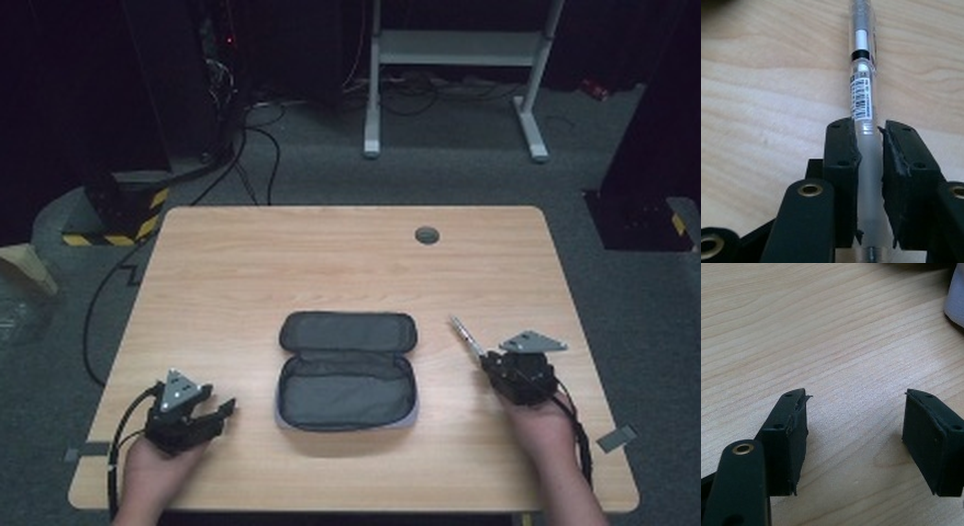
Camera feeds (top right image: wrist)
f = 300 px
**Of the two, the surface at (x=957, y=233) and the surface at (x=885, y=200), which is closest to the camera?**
The surface at (x=957, y=233)

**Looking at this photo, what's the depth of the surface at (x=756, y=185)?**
4.8 inches

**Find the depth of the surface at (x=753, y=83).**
5.8 inches

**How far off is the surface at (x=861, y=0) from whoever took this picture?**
6.2 inches

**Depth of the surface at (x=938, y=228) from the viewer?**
2.8 inches

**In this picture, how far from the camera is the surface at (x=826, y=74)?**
6.0 inches

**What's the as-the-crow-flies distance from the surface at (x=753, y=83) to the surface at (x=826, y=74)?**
1.4 inches

